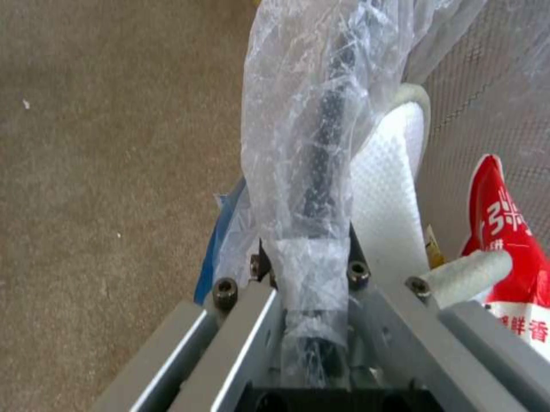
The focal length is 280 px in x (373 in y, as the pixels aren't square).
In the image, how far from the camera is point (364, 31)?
0.308ft

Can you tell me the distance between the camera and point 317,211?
90 millimetres

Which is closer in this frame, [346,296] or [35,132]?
[346,296]

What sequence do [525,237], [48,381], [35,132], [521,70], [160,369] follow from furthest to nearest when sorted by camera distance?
[35,132]
[48,381]
[521,70]
[525,237]
[160,369]

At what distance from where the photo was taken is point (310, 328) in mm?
86

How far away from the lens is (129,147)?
0.455 meters

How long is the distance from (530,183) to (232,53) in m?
0.526

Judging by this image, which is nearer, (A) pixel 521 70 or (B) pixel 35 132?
(A) pixel 521 70

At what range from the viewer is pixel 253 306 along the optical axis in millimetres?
83

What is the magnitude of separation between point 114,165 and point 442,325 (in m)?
0.473

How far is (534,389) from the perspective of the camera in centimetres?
6.0

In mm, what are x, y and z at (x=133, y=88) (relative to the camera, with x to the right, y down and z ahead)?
(-255, -157, 504)

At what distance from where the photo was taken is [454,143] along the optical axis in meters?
0.214

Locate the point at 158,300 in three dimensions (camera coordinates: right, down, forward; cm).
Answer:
(-15.5, 9.4, 37.1)

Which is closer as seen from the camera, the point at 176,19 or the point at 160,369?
the point at 160,369

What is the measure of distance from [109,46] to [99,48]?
0.67 inches

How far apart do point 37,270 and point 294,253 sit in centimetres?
41.6

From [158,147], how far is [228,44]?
24.2 cm

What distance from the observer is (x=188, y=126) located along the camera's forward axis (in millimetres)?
492

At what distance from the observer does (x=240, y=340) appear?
0.239 ft

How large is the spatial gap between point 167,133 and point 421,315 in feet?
1.559

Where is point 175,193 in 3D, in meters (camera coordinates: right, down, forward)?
(-0.154, -0.014, 0.437)

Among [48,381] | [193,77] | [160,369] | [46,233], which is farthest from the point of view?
[193,77]
